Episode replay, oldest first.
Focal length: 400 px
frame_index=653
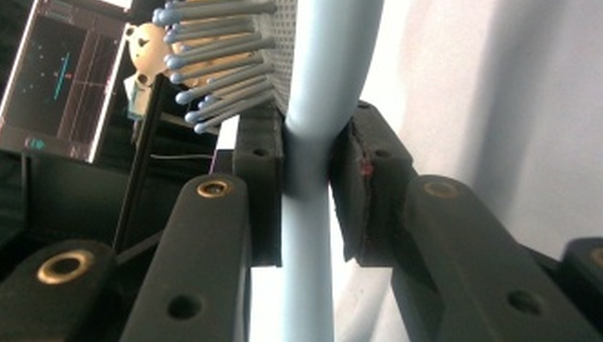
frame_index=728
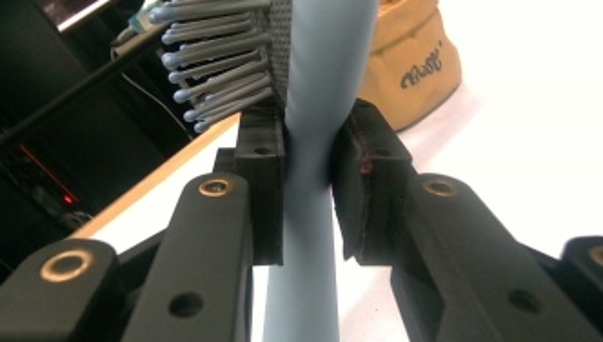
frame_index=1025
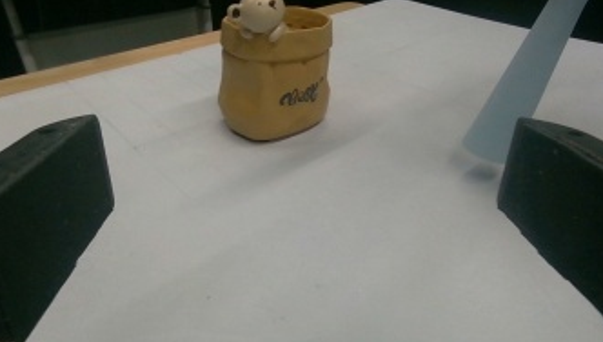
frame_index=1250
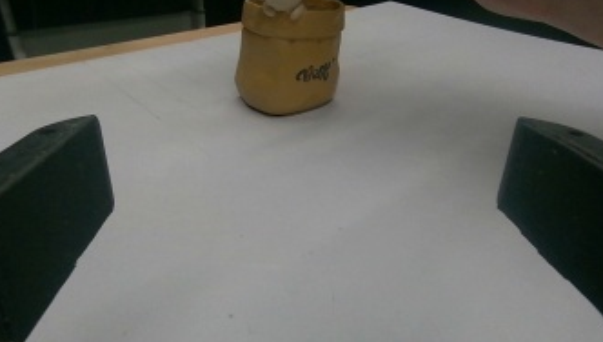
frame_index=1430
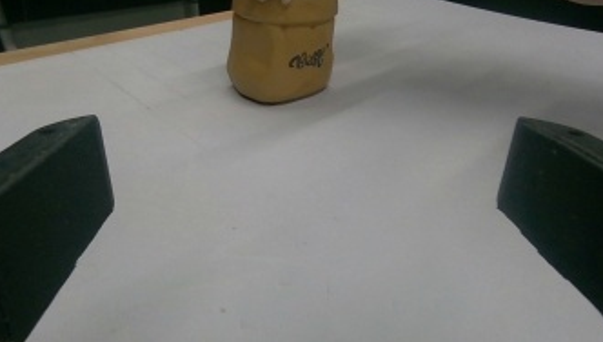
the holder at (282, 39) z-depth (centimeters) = 26.7
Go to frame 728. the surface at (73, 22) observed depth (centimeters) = 134.0
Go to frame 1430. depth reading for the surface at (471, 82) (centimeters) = 35.3
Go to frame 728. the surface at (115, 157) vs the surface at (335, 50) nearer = surface at (335, 50)
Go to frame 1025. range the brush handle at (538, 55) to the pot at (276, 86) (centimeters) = 15.0
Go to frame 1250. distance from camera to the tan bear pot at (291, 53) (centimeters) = 27.6
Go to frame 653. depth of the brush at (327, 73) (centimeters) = 8.2
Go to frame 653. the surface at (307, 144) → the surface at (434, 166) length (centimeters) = 5.1
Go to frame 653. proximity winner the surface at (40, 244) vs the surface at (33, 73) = surface at (33, 73)
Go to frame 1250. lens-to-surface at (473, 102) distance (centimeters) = 35.3
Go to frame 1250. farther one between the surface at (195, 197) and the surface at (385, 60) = surface at (385, 60)
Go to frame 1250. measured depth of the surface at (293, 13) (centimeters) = 26.1
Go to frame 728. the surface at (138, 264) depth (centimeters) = 7.0
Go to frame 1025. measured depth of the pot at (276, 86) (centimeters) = 25.8
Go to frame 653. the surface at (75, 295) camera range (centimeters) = 5.5
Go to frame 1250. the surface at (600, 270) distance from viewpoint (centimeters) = 6.9
